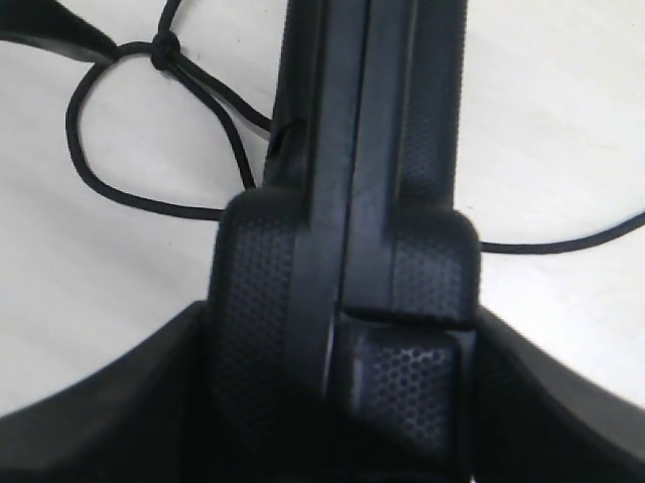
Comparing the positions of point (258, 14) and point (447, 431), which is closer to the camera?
point (447, 431)

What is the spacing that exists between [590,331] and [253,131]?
253mm

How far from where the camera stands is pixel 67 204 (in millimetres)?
319

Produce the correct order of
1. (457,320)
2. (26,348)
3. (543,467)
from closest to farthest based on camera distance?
(543,467)
(457,320)
(26,348)

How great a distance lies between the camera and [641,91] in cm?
34.2

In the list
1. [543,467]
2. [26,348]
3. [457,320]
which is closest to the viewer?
[543,467]

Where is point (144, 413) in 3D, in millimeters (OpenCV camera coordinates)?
(-26, 28, 74)

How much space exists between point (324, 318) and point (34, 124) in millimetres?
307

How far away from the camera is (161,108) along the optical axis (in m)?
0.330

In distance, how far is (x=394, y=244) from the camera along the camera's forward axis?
99mm

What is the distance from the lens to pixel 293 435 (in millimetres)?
92

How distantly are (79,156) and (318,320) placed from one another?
28.0 cm

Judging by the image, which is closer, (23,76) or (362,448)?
(362,448)

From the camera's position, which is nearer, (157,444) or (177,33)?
(157,444)

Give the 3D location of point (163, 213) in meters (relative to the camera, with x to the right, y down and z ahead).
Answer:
(-0.100, -0.005, 0.318)

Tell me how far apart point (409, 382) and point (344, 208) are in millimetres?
36

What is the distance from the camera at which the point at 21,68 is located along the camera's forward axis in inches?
12.99

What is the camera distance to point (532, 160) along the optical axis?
33.3cm

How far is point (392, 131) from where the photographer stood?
106mm

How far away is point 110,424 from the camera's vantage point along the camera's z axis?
0.064 metres

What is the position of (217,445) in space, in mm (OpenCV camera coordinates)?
(-19, 41, 93)

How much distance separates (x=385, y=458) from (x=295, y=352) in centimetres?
2.5

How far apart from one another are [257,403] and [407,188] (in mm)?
56
